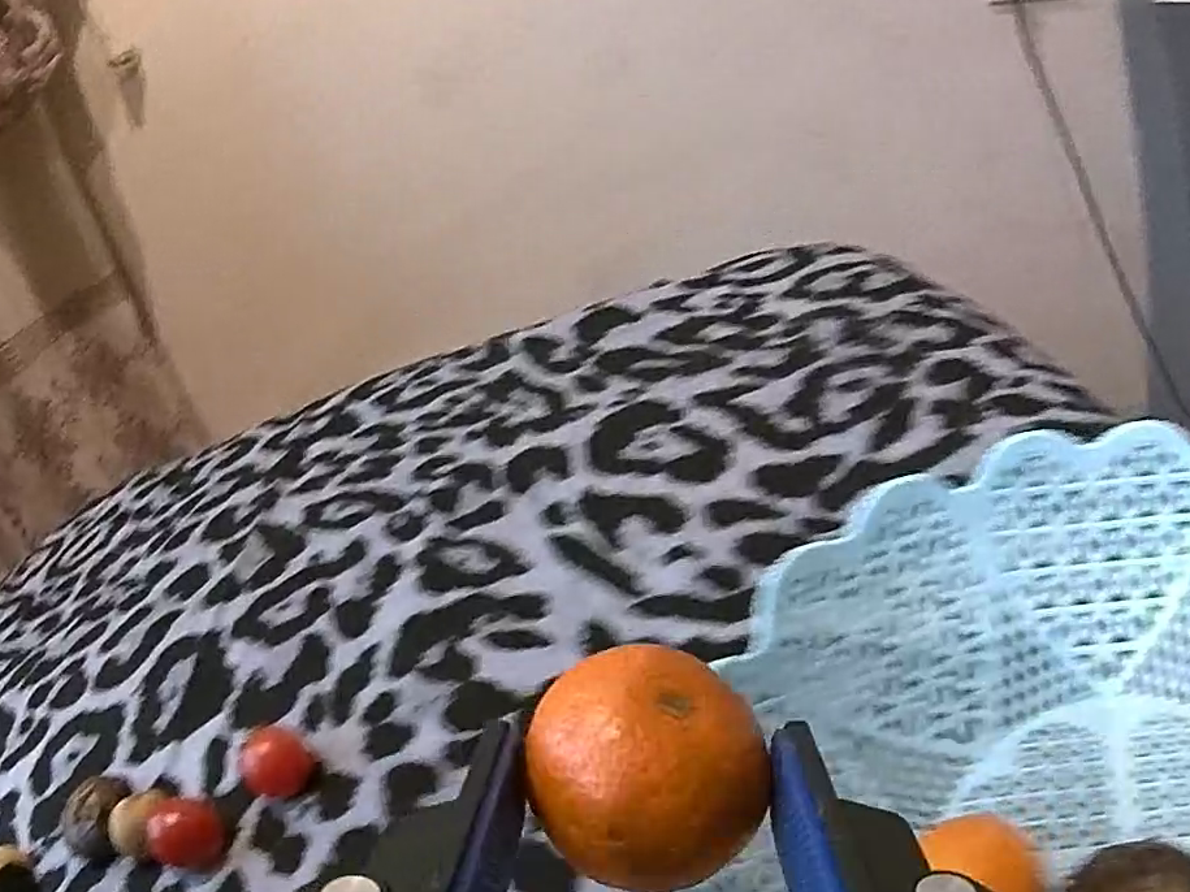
> Tell me how wide the orange at <645, 758> is.
Options: 16.9 centimeters | 3.7 centimeters | 7.9 centimeters
3.7 centimeters
> Which object, the orange at <645, 758> or the leopard-print cloth at <377, 570>, has more distance to the camera?
Options: the leopard-print cloth | the orange
the leopard-print cloth
